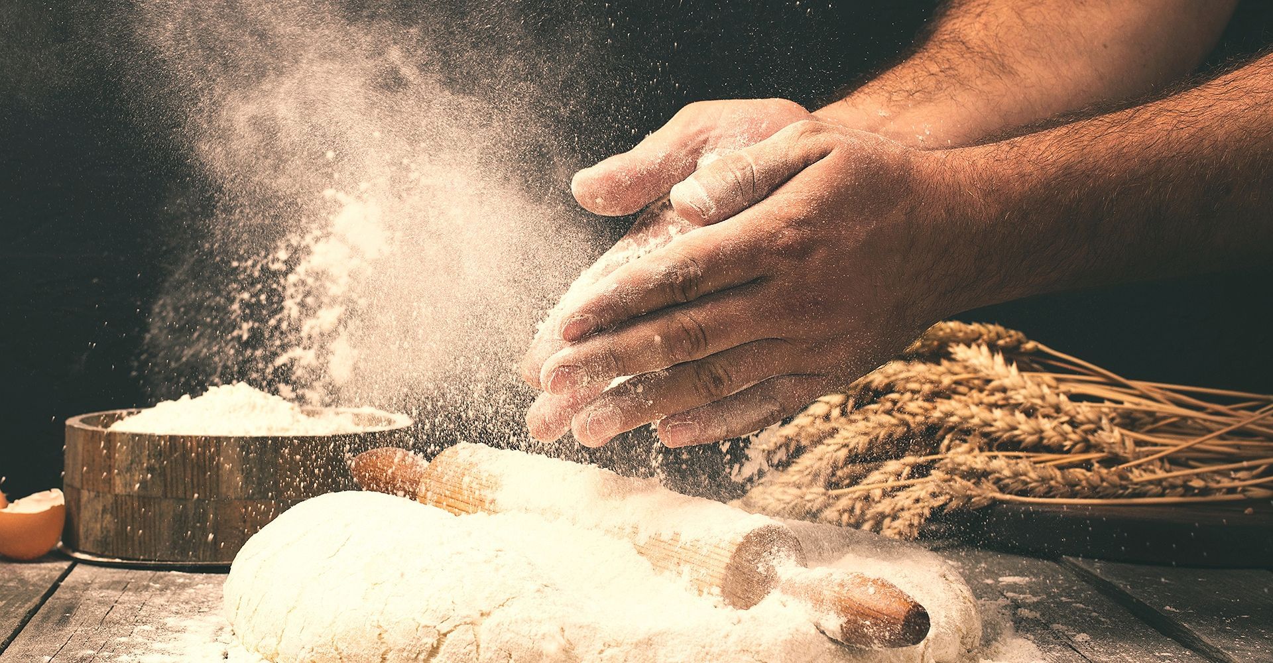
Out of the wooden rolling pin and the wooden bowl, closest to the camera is the wooden rolling pin.
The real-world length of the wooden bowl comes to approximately 181 mm.
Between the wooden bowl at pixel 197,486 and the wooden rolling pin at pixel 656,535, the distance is 257 mm.
